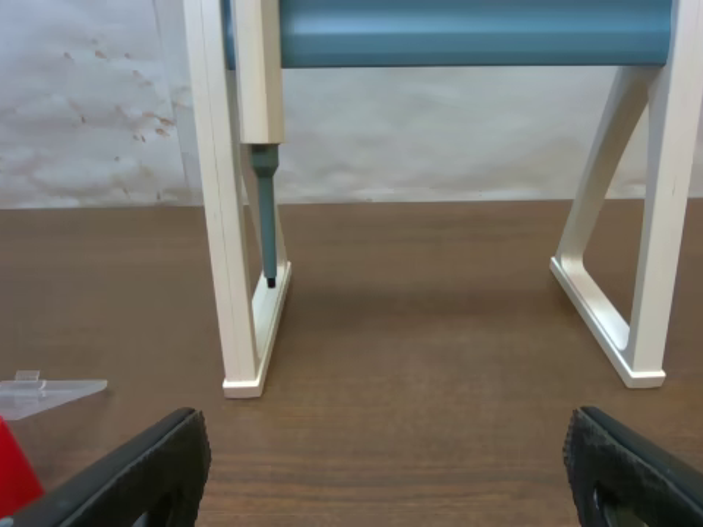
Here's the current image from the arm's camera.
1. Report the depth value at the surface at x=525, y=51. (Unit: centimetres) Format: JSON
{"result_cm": 27.1}
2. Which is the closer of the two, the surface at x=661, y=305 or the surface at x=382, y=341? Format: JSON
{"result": "surface at x=661, y=305"}
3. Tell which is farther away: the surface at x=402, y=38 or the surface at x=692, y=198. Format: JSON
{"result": "surface at x=692, y=198"}
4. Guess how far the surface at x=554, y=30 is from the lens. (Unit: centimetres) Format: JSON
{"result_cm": 26.8}
